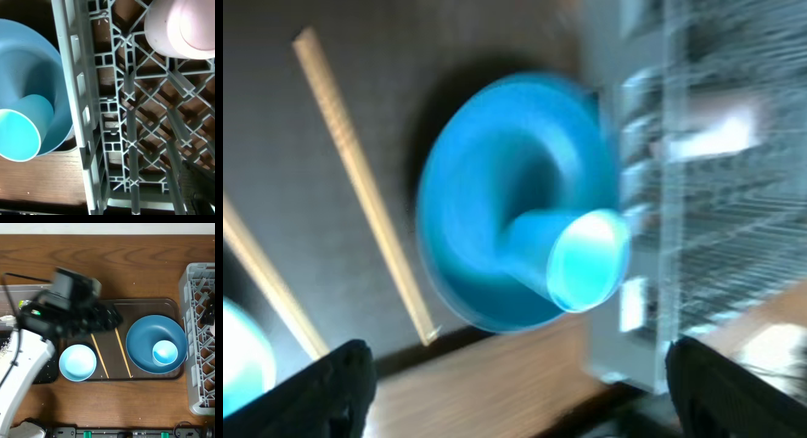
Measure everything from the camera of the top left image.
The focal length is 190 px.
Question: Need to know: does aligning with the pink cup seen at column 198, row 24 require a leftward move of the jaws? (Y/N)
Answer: N

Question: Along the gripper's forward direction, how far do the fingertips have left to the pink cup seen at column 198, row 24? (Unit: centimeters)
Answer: That'd be 7.9cm.

